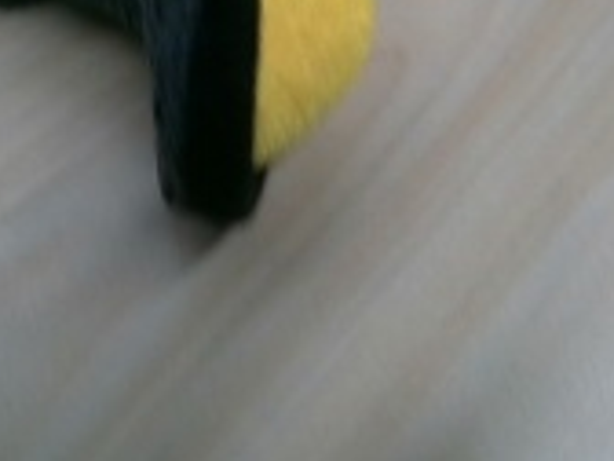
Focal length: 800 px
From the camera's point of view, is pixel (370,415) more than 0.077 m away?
Yes.
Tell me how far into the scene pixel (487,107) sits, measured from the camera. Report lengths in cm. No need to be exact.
Maybe 17 cm.
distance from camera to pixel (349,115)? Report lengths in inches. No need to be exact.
Roughly 7 in.
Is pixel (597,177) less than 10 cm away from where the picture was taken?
No.
